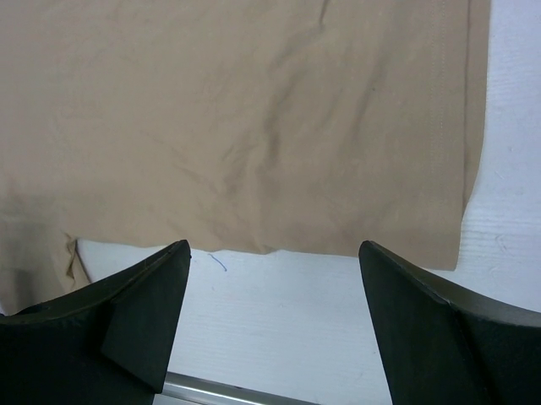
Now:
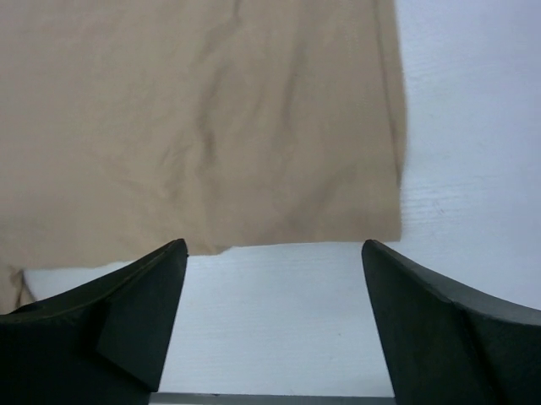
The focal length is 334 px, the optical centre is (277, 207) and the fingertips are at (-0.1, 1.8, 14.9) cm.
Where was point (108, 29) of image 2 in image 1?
[192, 23]
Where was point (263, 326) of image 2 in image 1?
[297, 331]
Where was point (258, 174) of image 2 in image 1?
[318, 182]
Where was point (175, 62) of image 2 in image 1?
[252, 62]
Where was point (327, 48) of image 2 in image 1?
[410, 66]
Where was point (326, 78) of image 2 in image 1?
[404, 96]
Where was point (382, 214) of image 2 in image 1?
[439, 240]
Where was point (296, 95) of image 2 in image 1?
[369, 110]
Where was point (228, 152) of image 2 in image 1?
[292, 156]
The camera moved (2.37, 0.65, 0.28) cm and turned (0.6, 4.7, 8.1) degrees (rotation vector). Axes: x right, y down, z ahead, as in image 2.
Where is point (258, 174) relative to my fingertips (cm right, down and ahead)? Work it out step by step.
Same point in image 1: (318, 182)
Lens distortion: small
Corrected for the turn = (318, 182) rotated by (-0.6, -4.7, -8.1) degrees = (287, 182)
Disparity in x = 287 - 258 = 29 px
Pixels from centre = 287 - 277 = 10 px
Depth = (focal length * move right - pixels from centre * move ahead) / disparity = (334 * 2.37 - 10 * 0.28) / 29 = (791.58 - 2.8) / 29 = 788.78 / 29 = 27.2 cm
Right of the camera = (x - centre x) * depth / focal length = (258 - 277) * 27.2 / 334 = -1.5 cm
Down from the camera = (y - centre y) * depth / focal length = (174 - 207) * 27.2 / 334 = -2.7 cm
Offset = (right, down, depth) - fingertips = (-1.5, -2.7, 27.2) - (-0.1, 1.8, 14.9) = (-1.4, -4.5, 12.3) cm
Is that point where the fingertips would close? no
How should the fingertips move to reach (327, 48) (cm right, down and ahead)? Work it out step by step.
Same point in image 1: (410, 66)
Lens distortion: small
Corrected for the turn = (410, 66) rotated by (-0.6, -4.7, -8.1) degrees = (359, 59)
Disparity in x = 359 - 327 = 32 px
Pixels from centre = 359 - 277 = 82 px
Depth = (focal length * move right - pixels from centre * move ahead) / disparity = (334 * 2.37 - 82 * 0.28) / 32 = (791.58 - 22.96) / 32 = 768.62 / 32 = 24.0 cm
Right of the camera ~ 3.6 cm
Down from the camera ~ -11.6 cm
Offset = (right, down, depth) - fingertips = (3.6, -11.6, 24.0) - (-0.1, 1.8, 14.9) = (3.7, -13.4, 9.1) cm
Is that point where the fingertips would close? no
